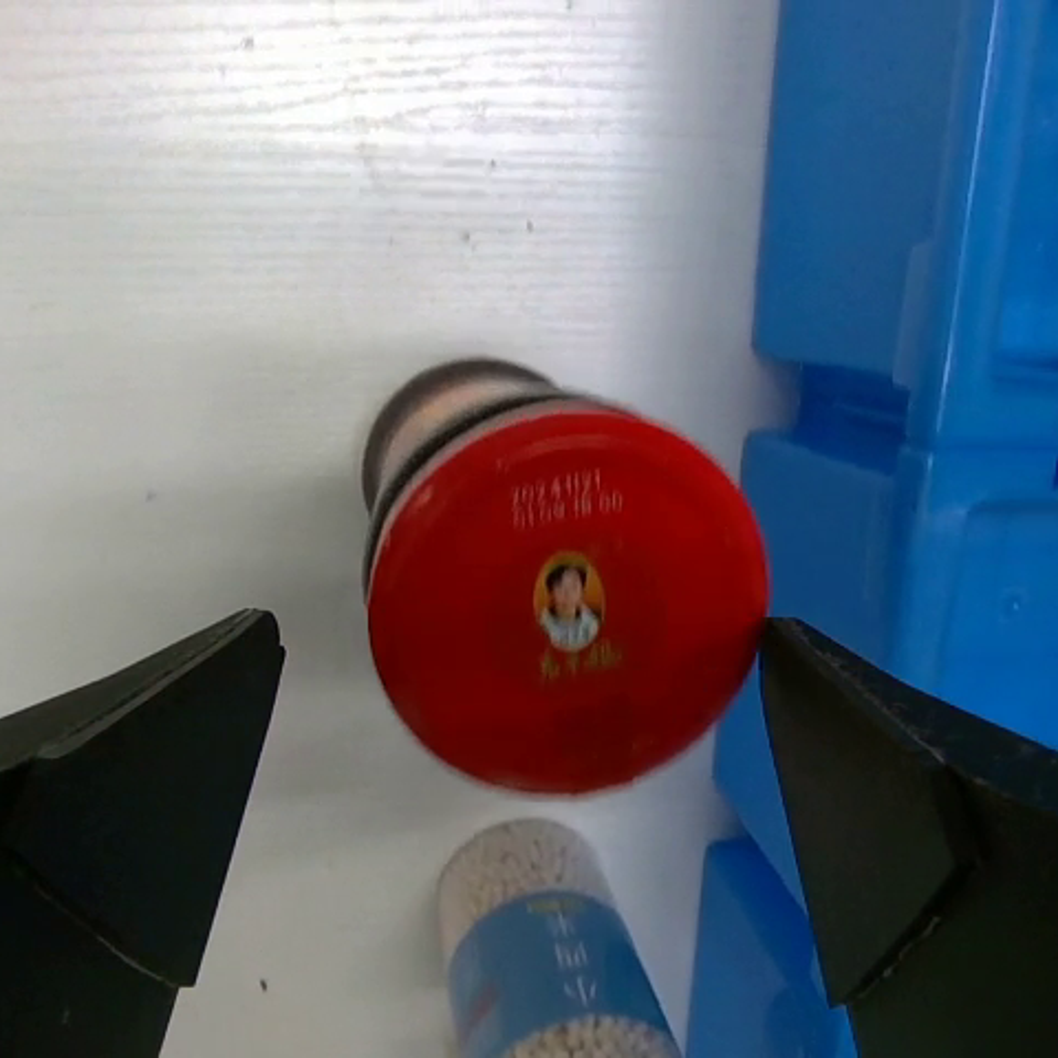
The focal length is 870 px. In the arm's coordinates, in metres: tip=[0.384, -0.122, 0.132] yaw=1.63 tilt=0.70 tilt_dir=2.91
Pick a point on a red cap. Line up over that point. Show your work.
Red cap: pixel (569, 594)
Going straight down, the gripper lands at: (514, 634)
Offset right in the picture ≈ 0.005 m
Offset up in the picture ≈ 0.013 m
Picture right, in the arm's axes = (cos(yaw), sin(yaw)) = (cos(1.63), sin(1.63)) = (-0.059, 0.998)
Picture up, in the arm's axes = (-sin(yaw), cos(yaw)) = (-0.998, -0.059)
Move = offset right × picture right + offset up × picture up = 0.005 × (-0.059, 0.998) + 0.013 × (-0.998, -0.059) = (-0.013, 0.004) m
Target = tip + move = (0.384, -0.122) + (-0.013, 0.004) = (0.371, -0.118) m
Distance to move = √((-0.013)² + 0.004²) = 0.014 m
Lined up before moving (within 0.02 m)? 0.014 < 0.02, so yes
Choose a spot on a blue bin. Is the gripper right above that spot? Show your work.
Blue bin: pixel (951, 292)
Going straight down, the gripper lands at: (514, 634)
Offset right in the picture ≈ 0.085 m
Offset up in the picture ≈ 0.059 m
Picture right, in the arm's axes = (cos(yaw), sin(yaw)) = (cos(1.63), sin(1.63)) = (-0.059, 0.998)
Picture up, in the arm's axes = (-sin(yaw), cos(yaw)) = (-0.998, -0.059)
Move = offset right × picture right + offset up × picture up = 0.085 × (-0.059, 0.998) + 0.059 × (-0.998, -0.059) = (-0.064, 0.081) m
Target = tip + move = (0.384, -0.122) + (-0.064, 0.081) = (0.320, -0.041) m
Distance to move = √((-0.064)² + 0.081²) = 0.103 m
Lined up (within 0.02 m)? 0.103 ≥ 0.02, so no
